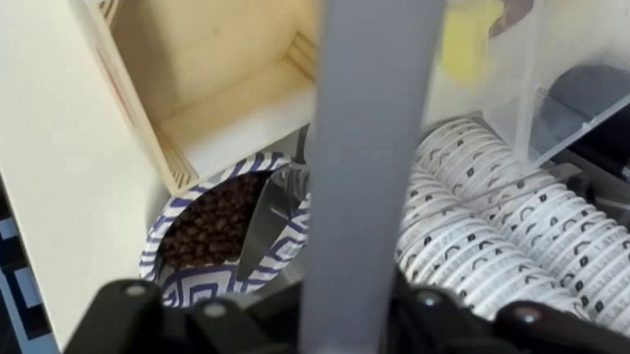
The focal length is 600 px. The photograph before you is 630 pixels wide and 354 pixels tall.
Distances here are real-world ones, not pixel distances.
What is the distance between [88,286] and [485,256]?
11.52 inches

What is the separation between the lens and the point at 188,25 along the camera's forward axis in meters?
0.351

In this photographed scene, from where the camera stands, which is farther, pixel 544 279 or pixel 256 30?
pixel 544 279

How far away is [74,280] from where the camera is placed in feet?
1.395

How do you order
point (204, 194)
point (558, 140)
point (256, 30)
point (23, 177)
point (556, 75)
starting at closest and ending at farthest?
1. point (23, 177)
2. point (256, 30)
3. point (204, 194)
4. point (558, 140)
5. point (556, 75)

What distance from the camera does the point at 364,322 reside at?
0.110 m

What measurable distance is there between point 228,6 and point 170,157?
0.317 feet

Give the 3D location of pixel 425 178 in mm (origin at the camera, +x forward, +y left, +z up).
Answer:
(503, -88, -1)

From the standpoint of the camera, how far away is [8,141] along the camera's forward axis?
32.7 cm

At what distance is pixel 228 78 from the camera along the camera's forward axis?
0.392m

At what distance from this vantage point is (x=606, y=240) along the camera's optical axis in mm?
479

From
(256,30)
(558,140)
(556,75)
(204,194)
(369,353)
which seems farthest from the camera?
(556,75)

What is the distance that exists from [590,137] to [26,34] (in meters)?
0.519

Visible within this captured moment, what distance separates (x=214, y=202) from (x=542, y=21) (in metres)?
0.326

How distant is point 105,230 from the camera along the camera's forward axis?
1.351 feet

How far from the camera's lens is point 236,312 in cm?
11.7

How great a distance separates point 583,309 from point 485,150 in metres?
0.152

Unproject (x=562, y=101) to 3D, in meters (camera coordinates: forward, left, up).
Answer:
(0.502, -0.191, 0.058)

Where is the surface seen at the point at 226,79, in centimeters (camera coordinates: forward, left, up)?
(39.2, 5.8, 6.3)

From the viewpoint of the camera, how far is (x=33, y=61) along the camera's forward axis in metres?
0.309

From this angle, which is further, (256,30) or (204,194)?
(204,194)
